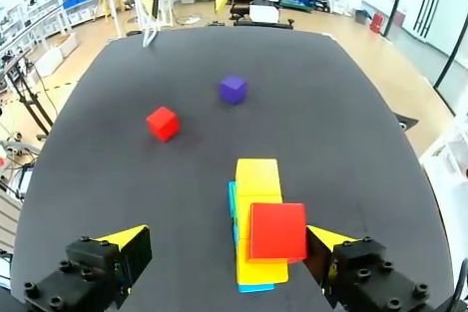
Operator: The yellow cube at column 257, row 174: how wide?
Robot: 3.0 cm.
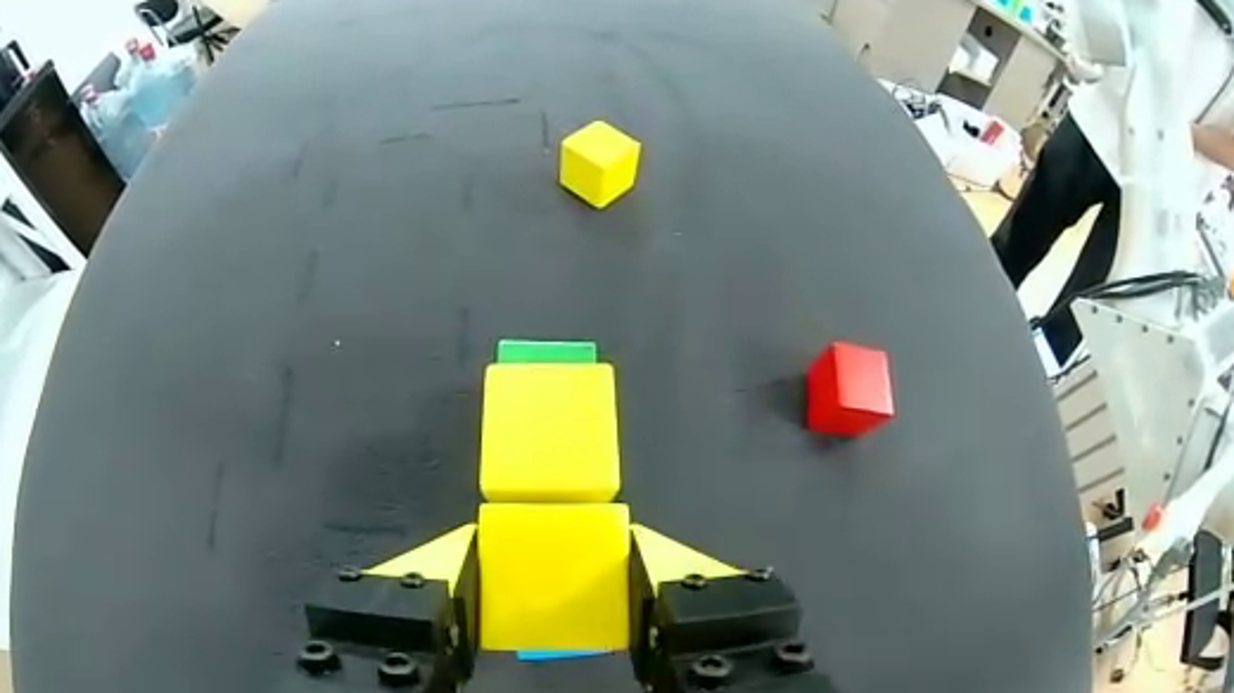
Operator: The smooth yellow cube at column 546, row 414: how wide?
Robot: 2.9 cm.
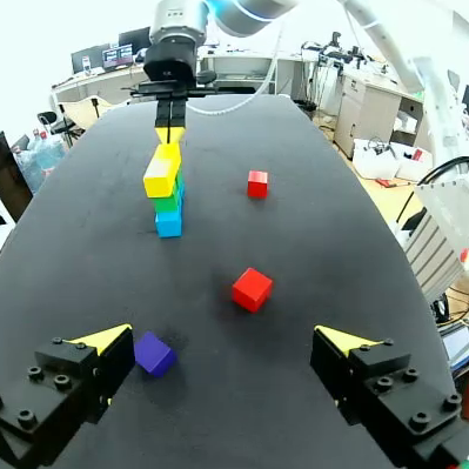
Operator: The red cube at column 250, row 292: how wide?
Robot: 3.4 cm.
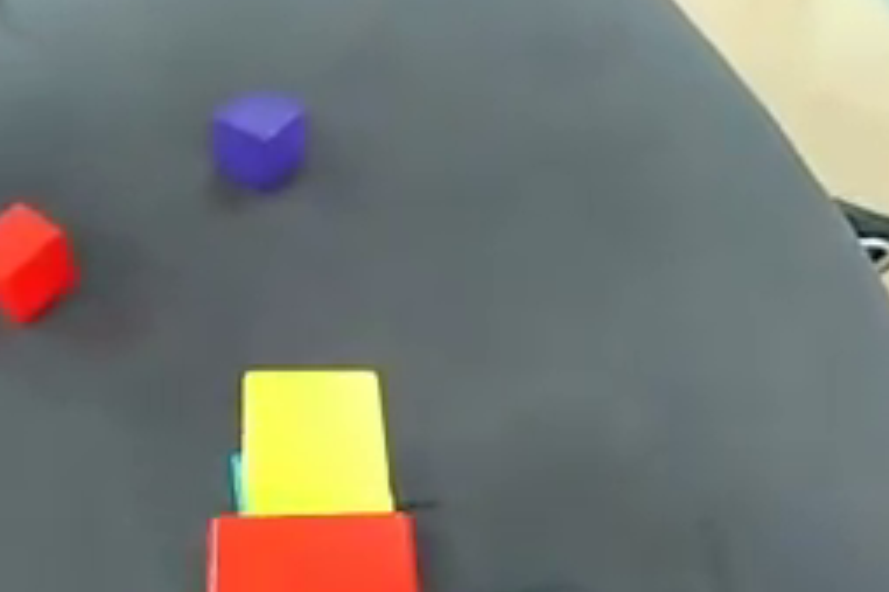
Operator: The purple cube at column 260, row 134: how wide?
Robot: 4.1 cm.
